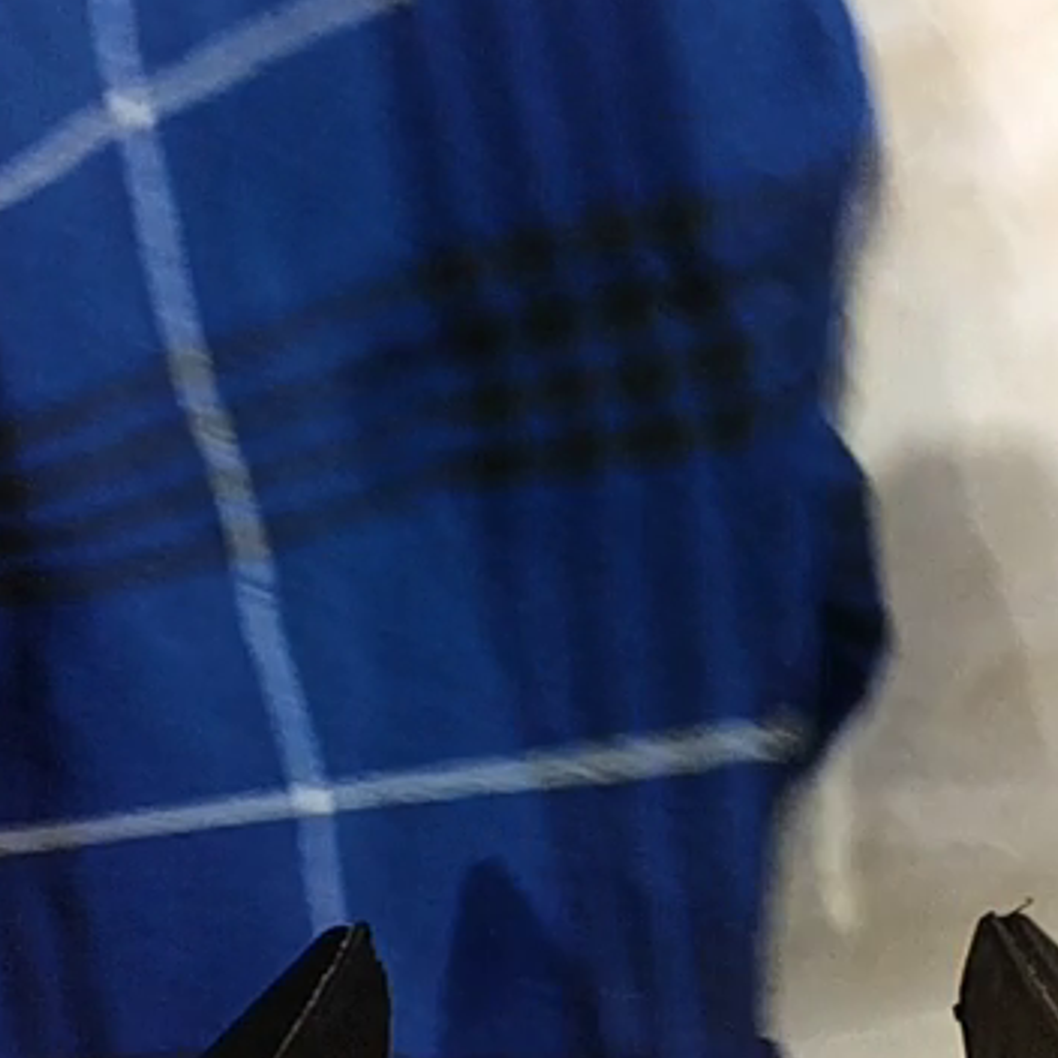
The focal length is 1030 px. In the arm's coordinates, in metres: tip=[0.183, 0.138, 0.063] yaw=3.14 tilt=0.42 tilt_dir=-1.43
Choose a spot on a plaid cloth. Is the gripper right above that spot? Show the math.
Plaid cloth: at (281, 178)
Spot straight below the gripper: (692, 837)
Gap right in the image ≈ -0.053 m
Gap up in the image ≈ 0.091 m
Image right, in the arm's axes = (cos(yaw), sin(yaw)) = (cos(3.14), sin(3.14)) = (-1.000, 0.002)
Image up, in the arm's axes = (-sin(yaw), cos(yaw)) = (-0.002, -1.000)
Move = gap right × image right + gap up × image up = -0.053 × (-1.000, 0.002) + 0.091 × (-0.002, -1.000) = (0.053, -0.091) m
New position = tip + move = (0.183, 0.138) + (0.053, -0.091) = (0.236, 0.047) m
Length of the move = √(0.053² + (-0.091)²) = 0.105 m
Lined up (within 0.02 m)? 0.105 ≥ 0.02, so no
